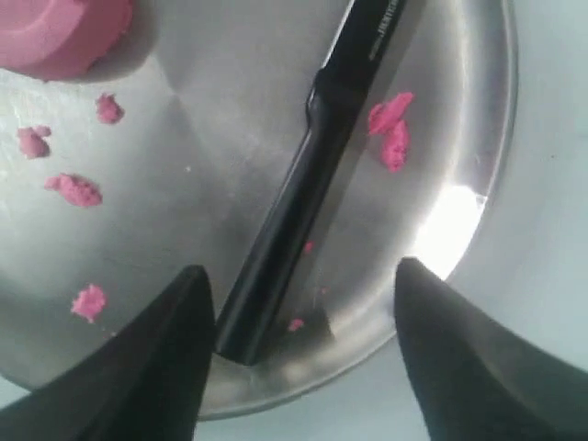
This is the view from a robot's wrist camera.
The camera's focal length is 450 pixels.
<question>If the camera turned away from the pink dough at pixel (76, 188) by mistake, from which edge of the view would the pink dough at pixel (76, 188) leave, left or right?</question>
<answer>left</answer>
<question>Someone faces the lens and wants the knife at pixel (344, 80). Starting from the pink dough at pixel (76, 188), which way should they reach, their right or left?</question>
<answer>left</answer>
